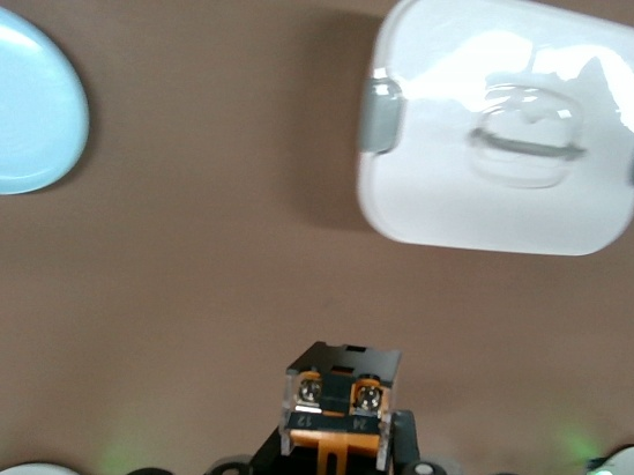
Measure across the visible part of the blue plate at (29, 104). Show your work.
Physical span: about 15.5 cm
Opposite edges: (45, 34), (45, 187)
Span in the image = 187 - 34 = 153 px
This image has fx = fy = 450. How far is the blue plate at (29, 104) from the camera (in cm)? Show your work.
Distance from the camera = focal length * physical span / span in the image = 450 * 15.5 / 153 = 45.6 cm
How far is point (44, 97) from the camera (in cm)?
47.1
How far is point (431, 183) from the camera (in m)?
0.446
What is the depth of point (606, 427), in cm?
86.6
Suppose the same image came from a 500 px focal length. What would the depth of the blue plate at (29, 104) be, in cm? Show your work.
Distance from the camera = focal length * physical span / span in the image = 500 * 15.5 / 153 = 50.7 cm
